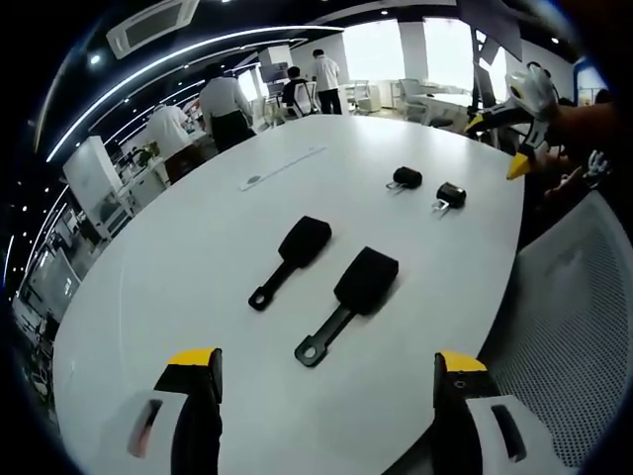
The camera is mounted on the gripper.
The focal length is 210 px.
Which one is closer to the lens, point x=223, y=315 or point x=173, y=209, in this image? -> point x=223, y=315
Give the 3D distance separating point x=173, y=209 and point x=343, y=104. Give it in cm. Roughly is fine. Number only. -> 322
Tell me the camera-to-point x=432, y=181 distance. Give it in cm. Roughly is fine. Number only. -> 40
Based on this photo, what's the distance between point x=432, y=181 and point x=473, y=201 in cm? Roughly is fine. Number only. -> 10
